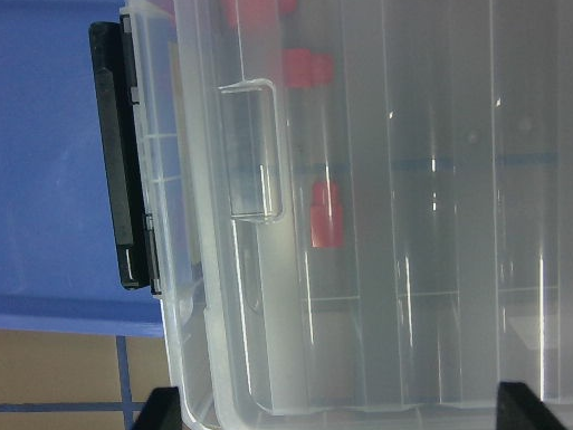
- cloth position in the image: cloth not visible
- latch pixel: x=120, y=151
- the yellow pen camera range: not found
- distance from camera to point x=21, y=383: 0.541 m
